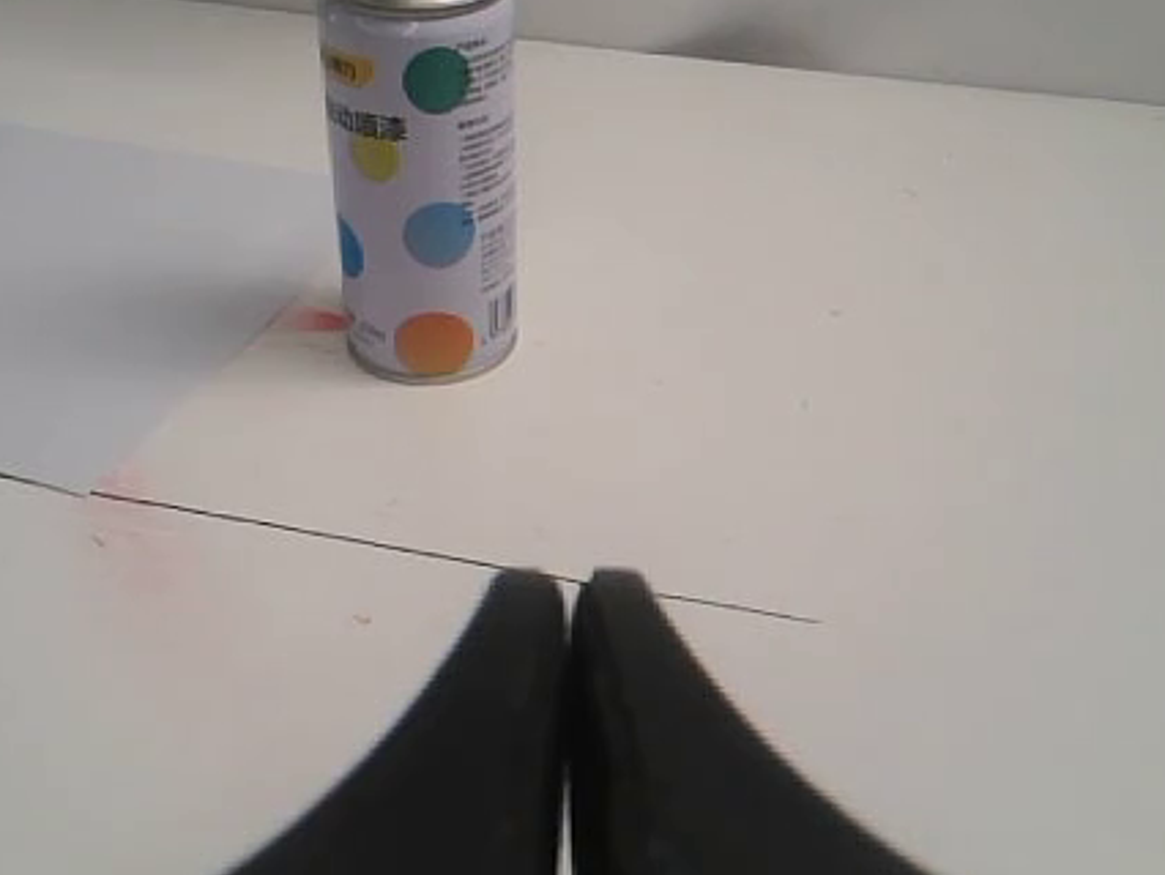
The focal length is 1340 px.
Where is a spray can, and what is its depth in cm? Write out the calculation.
Position in the image: (414, 4)
Endpoints: (330, 118), (513, 116)
Size in the image = √((513 − 330)² + (118 − 116)²) = 183 px
Actual size ≈ 5.7 cm
Depth = focal length × actual size / size in the image = 1340 × 5.7 / 183 = 41.7 cm
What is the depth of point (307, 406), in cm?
45.2
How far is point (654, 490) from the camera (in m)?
0.418
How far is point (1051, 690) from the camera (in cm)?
35.3
